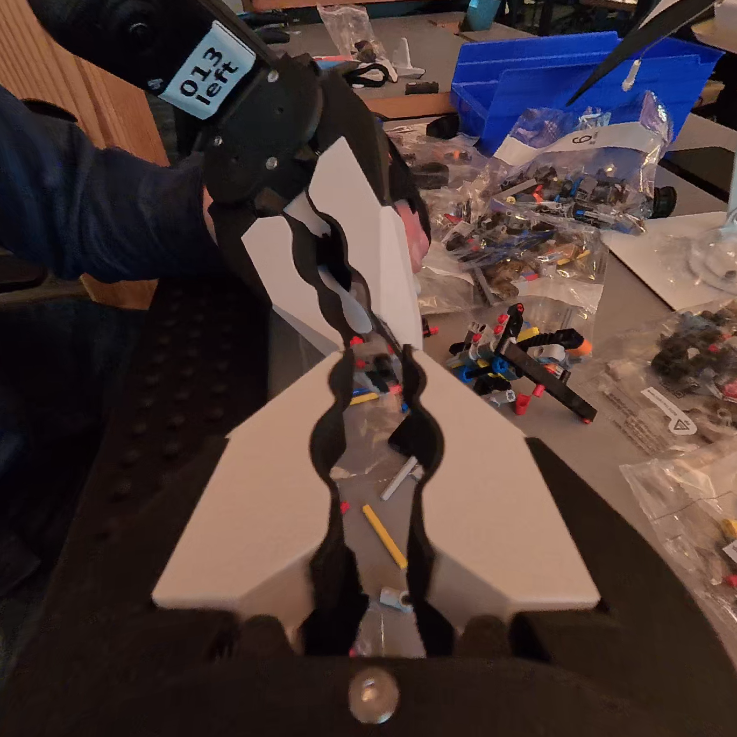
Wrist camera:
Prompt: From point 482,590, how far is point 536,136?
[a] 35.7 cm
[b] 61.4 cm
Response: b

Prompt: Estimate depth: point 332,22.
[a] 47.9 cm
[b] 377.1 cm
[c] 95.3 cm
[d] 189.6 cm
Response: c

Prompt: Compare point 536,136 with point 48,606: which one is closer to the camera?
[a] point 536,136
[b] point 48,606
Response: b

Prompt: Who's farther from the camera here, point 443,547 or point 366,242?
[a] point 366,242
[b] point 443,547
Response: a

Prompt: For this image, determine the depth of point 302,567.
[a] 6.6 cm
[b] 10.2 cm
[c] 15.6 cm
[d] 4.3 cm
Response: a

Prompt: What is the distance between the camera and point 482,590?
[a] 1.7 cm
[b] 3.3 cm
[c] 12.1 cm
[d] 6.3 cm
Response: d

